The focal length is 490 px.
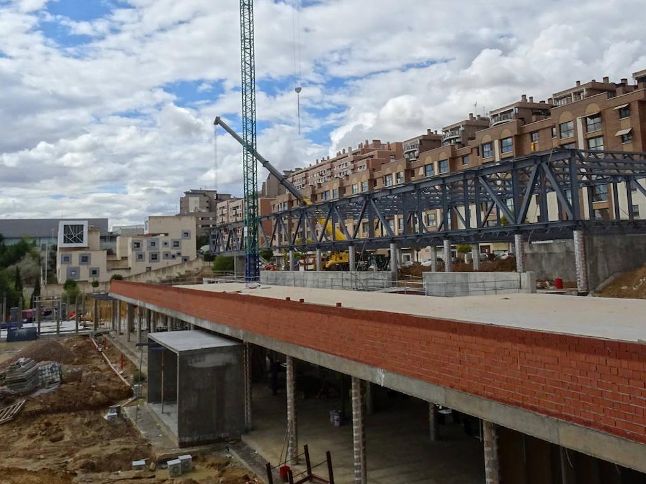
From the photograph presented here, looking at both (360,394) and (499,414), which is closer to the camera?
(499,414)

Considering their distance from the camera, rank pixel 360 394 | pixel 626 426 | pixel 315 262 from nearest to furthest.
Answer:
pixel 626 426 → pixel 360 394 → pixel 315 262

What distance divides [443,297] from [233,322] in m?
8.15

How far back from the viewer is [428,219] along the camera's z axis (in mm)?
72892

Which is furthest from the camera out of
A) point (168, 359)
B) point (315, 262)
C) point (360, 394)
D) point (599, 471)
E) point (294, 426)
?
point (315, 262)

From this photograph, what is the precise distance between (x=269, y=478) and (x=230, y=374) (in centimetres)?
548

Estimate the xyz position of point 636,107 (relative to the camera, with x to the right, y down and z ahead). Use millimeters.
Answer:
(28587, -12287, 44820)

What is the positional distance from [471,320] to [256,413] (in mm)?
12595

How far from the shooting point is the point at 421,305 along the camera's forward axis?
14926 millimetres

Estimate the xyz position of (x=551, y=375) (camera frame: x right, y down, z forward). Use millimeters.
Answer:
(3082, 1801, 6606)

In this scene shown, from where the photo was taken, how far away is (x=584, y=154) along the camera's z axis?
4531 centimetres

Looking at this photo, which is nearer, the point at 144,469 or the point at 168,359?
the point at 144,469

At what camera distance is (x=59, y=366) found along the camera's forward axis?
2811 centimetres

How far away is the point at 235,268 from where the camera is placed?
69.7 meters

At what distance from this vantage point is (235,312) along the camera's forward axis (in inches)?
685

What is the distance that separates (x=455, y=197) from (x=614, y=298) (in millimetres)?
32439

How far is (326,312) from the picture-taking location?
1194 cm

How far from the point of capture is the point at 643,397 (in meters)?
5.54

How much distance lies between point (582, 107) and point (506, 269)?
19435 mm

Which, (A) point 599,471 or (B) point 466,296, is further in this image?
(B) point 466,296

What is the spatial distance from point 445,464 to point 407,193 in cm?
3258

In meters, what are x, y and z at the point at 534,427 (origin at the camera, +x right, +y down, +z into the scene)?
(2.96, 2.59, 6.86)

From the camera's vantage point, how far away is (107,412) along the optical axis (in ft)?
75.1
